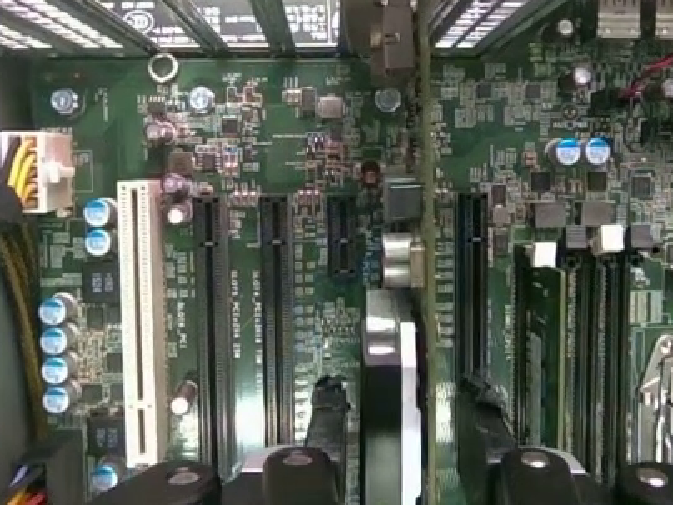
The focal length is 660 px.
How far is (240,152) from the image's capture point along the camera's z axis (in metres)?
0.207

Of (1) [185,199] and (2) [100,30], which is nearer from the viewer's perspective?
(2) [100,30]

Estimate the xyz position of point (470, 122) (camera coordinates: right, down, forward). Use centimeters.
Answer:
(4.3, -4.2, 20.6)

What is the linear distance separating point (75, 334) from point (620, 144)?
0.184 m

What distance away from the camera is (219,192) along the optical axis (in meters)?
0.208

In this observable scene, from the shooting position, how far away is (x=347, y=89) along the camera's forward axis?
0.205 m

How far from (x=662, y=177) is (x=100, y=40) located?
0.178 m

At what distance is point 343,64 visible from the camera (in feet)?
0.669

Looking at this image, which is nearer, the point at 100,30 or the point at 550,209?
the point at 100,30

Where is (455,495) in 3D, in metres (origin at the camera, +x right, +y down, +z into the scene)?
(0.040, 0.080, 0.221)

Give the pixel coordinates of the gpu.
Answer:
(393,415)

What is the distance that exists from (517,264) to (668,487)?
4.68 inches

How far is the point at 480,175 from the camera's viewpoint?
208mm

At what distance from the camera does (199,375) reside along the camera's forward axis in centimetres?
21.4

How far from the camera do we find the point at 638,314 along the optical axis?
8.39 inches

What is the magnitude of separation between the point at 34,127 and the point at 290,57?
3.25 inches

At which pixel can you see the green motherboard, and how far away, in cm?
[275, 132], 20.6 cm

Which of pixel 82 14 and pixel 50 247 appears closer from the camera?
pixel 82 14

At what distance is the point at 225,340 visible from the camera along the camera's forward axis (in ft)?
0.701
